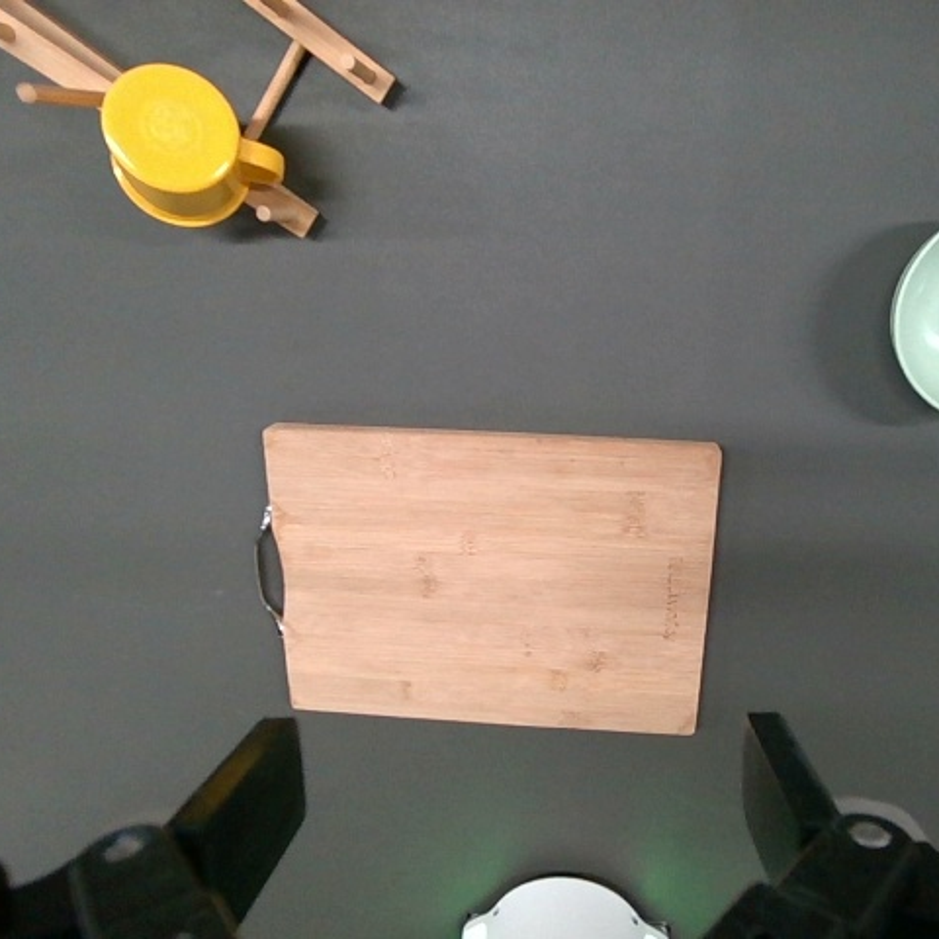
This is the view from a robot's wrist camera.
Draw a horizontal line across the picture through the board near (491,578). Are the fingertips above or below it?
Below

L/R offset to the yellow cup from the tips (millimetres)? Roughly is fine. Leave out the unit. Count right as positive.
-202

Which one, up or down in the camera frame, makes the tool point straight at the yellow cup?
up

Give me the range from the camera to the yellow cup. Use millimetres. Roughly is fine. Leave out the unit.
412

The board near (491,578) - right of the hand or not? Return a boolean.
False

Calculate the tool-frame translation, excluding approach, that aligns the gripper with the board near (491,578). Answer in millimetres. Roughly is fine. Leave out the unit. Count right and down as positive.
[-52, 49]

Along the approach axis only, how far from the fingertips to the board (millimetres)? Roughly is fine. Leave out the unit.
405

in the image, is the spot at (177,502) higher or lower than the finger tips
Higher

